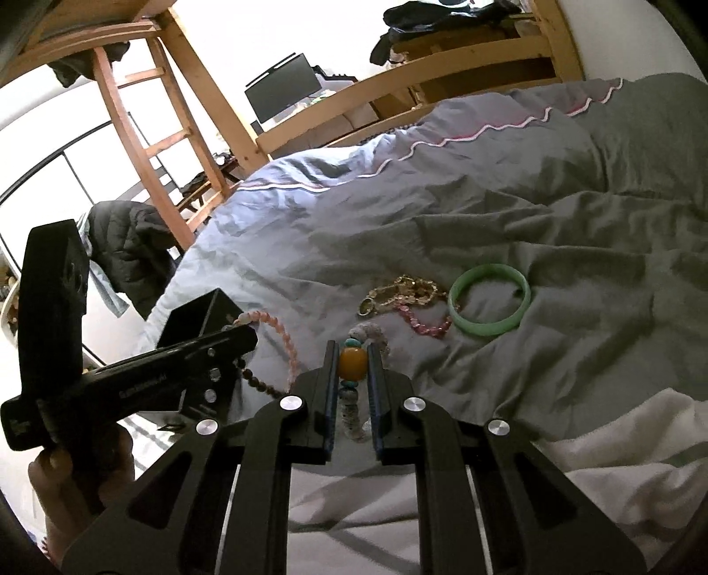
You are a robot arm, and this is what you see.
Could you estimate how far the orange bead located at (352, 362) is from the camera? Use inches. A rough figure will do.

The depth is 4 inches.

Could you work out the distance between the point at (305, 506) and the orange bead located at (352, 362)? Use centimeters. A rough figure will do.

My estimate is 13 centimeters.

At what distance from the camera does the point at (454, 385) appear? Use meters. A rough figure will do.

Roughly 0.17 meters from the viewpoint.

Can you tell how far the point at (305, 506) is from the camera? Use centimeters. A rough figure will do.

Approximately 15 centimeters.

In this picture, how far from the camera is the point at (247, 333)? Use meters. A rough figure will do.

Looks like 0.17 meters.

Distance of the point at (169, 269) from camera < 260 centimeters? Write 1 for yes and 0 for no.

1

